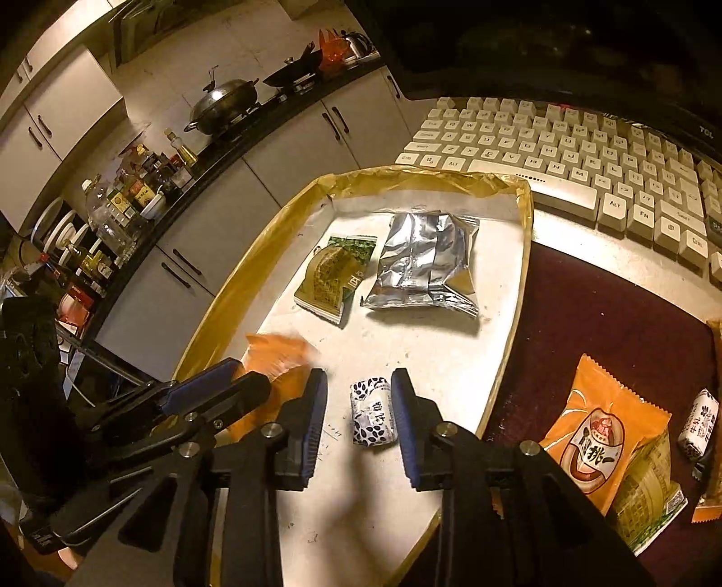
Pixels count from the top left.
true distance point (x=413, y=379) to point (x=405, y=295): 47 mm
range point (x=518, y=220) to point (x=314, y=248): 175 mm
deeper object, point (x=267, y=312) vs point (x=518, y=220): point (x=267, y=312)
Distance (point (x=590, y=269), point (x=267, y=312)): 246 mm
point (x=413, y=379) camera depth: 148 mm
